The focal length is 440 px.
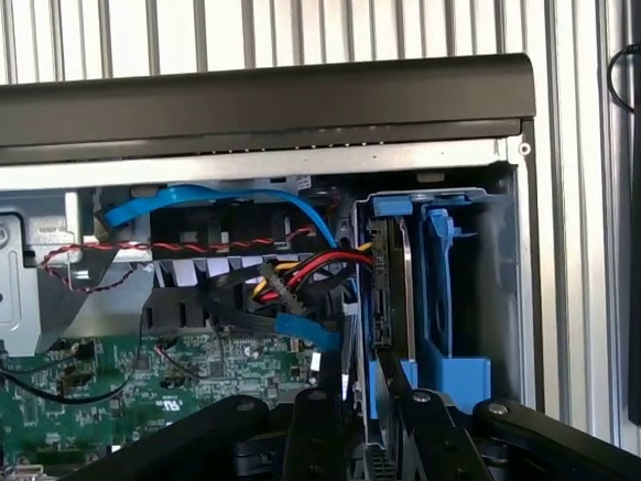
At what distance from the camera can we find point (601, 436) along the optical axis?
0.35 m

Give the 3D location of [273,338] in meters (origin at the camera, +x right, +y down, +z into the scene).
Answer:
(-0.036, 0.077, 0.338)

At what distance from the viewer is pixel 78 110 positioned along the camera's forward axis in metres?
0.18

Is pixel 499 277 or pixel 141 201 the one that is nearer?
pixel 141 201

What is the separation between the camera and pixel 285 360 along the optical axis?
33.8 centimetres

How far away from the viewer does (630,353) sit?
0.34m

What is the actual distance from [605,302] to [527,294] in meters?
0.23

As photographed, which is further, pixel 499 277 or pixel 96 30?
pixel 96 30

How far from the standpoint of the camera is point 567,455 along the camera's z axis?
82 mm

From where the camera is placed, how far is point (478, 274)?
23.6 centimetres

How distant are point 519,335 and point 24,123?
0.767 ft

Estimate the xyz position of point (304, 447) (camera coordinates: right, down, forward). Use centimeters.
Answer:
(-0.3, 4.0, 8.2)

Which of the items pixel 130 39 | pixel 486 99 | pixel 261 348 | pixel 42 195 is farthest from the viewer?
pixel 130 39

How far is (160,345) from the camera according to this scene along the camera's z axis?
32.5cm

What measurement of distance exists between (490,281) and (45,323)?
26.3 centimetres

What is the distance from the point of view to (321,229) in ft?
0.80

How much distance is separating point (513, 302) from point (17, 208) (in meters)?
0.28

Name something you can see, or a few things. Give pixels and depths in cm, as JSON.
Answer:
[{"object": "disk", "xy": [390, 286], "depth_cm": 20.0}]
